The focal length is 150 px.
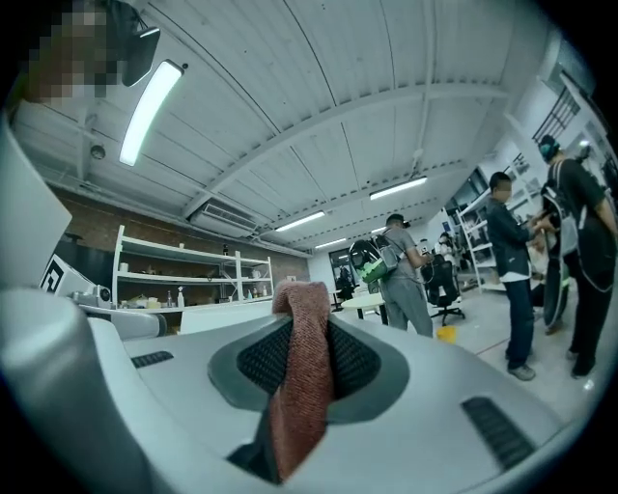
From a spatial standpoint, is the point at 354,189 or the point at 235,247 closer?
the point at 354,189

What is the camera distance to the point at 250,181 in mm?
2311

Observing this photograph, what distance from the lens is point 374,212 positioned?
422.7 cm

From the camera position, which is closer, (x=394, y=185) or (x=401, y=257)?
(x=401, y=257)

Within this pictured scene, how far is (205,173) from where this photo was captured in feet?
6.074

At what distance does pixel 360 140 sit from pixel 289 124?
105.0 centimetres

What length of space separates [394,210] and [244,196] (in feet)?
14.118

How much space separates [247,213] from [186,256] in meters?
1.612

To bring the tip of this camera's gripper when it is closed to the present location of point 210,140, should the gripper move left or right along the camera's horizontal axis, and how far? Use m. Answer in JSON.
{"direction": "left", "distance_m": 1.246}

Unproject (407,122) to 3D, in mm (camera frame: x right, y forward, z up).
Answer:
(1359, 1475, 1707)

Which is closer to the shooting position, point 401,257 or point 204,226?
point 401,257

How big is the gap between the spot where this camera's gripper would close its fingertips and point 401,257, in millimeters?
1383

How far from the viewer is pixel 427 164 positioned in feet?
7.609

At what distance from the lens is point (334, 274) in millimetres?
5188

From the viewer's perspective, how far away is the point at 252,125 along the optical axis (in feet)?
4.551

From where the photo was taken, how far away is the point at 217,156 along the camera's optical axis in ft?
5.441

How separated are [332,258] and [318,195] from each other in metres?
2.827

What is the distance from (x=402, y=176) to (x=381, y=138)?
1.278 meters

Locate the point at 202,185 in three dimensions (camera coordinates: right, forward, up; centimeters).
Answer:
(-183.9, 205.3, 97.3)

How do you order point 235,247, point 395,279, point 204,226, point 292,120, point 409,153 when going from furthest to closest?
point 235,247 > point 204,226 > point 409,153 > point 292,120 > point 395,279

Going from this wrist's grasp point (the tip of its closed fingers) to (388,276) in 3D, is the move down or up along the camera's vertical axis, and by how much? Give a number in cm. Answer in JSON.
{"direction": "down", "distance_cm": 25.7}

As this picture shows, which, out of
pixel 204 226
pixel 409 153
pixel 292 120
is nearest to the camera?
pixel 292 120

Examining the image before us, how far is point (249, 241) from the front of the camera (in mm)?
3948

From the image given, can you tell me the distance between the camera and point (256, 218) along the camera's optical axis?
342.2 centimetres

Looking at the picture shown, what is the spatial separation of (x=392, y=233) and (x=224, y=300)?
2.805 metres

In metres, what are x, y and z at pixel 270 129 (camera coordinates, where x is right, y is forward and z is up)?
(-0.487, 1.493, 1.389)

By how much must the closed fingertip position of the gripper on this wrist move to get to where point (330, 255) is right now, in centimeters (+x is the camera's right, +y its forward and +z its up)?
(75.5, 525.8, -40.6)
